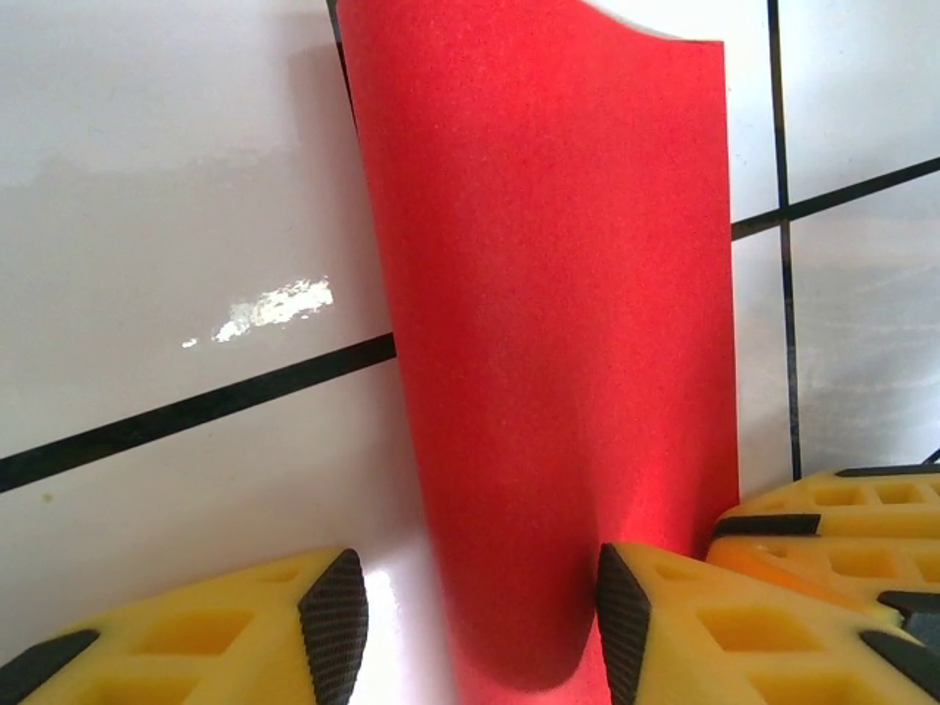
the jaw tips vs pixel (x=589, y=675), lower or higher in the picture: Higher.
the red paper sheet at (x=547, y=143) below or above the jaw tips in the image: Above.
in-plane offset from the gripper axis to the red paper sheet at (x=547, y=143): Right 0.4 inches, up 2.5 inches.
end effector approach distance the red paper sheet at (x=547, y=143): 0.8 inches.
